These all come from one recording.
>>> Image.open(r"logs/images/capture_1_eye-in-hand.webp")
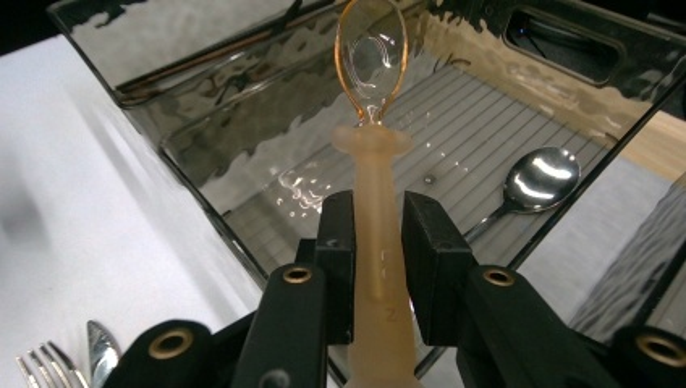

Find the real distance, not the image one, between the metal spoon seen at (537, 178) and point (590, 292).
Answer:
7.0 cm
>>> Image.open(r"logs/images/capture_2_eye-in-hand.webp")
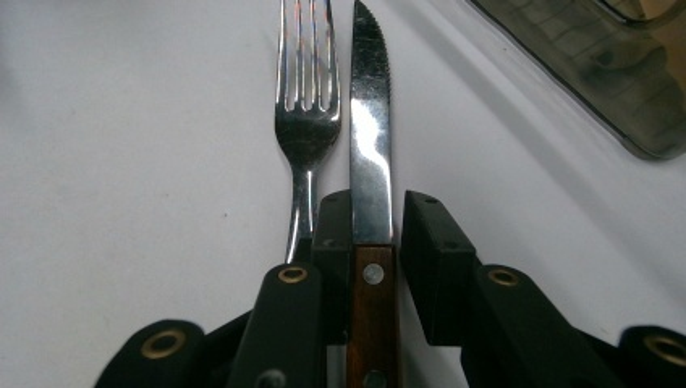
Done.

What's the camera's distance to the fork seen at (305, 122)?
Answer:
12.7 cm
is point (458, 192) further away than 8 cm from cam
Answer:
yes
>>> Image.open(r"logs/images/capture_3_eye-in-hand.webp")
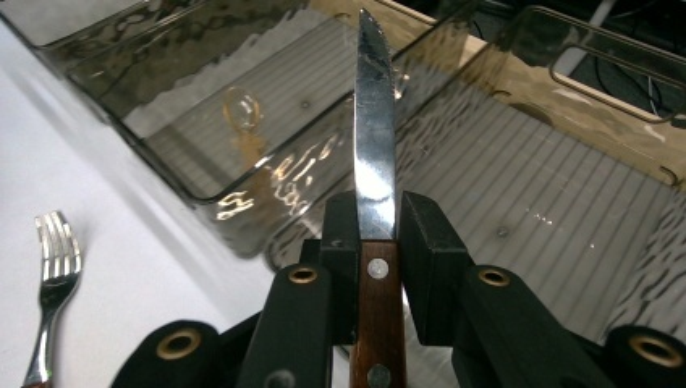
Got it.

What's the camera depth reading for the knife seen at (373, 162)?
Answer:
10.0 cm
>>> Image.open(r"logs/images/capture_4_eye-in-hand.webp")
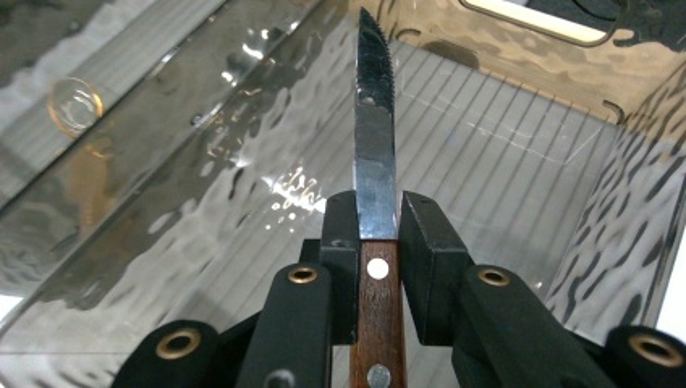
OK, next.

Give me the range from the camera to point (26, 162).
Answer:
22.6 cm
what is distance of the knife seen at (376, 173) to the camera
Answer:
9.7 cm
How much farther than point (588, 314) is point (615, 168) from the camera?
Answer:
5.1 cm
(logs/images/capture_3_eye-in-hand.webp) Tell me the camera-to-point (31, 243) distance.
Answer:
24.3 cm
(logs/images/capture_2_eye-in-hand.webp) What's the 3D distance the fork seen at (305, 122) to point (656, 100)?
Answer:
11.2 cm
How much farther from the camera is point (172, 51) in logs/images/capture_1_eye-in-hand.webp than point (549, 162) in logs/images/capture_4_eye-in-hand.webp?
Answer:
13.5 cm
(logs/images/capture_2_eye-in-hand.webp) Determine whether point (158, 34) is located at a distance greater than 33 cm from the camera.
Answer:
no
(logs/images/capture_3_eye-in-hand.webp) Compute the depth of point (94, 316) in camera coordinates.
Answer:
21.4 cm
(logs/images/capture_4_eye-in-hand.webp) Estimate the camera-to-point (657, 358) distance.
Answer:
5.3 cm
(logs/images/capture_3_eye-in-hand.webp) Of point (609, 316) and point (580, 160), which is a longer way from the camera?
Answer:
point (580, 160)
